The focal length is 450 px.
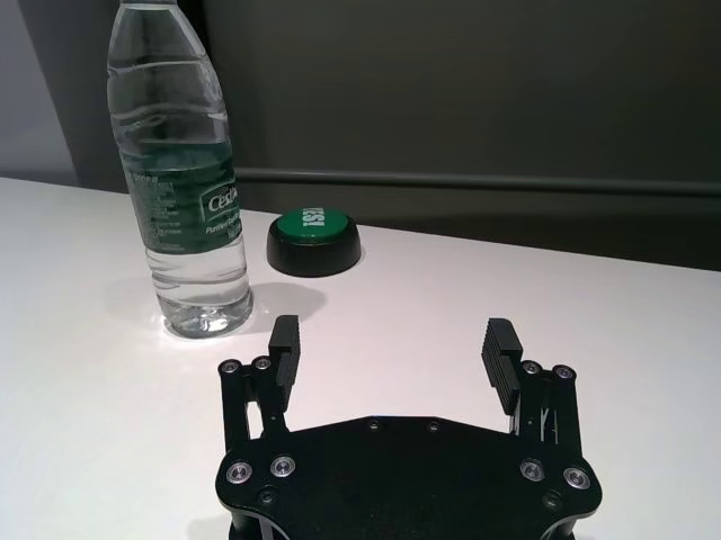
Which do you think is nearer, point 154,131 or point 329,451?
point 329,451

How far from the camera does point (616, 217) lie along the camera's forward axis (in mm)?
936

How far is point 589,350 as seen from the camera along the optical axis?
0.992 ft

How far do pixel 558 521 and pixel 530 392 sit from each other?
0.048 meters

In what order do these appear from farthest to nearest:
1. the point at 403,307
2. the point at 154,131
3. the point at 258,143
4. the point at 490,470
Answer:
the point at 258,143, the point at 403,307, the point at 154,131, the point at 490,470

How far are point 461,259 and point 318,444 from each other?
1.082 feet

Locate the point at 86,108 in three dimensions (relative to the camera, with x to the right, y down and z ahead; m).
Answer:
(-0.387, -0.233, 0.615)

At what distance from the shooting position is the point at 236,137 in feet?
3.115

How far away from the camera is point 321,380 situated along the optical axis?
0.275m

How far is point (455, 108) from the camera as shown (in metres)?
0.858

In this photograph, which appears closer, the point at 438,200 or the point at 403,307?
the point at 403,307

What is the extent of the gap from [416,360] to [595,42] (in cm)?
76.2

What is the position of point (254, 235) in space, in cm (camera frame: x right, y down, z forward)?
(-11.2, -4.0, 45.5)

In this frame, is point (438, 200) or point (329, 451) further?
point (438, 200)

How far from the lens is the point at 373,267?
1.317 feet

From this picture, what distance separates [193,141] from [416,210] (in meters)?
0.780

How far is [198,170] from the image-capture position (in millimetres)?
254

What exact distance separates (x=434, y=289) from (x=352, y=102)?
625mm

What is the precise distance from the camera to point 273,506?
94 mm

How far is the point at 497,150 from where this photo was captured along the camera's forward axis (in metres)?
0.889

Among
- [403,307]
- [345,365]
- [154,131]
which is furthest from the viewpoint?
[403,307]

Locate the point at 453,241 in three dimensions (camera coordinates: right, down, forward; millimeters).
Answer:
(91, -34, 450)

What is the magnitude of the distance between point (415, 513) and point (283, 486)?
0.029m
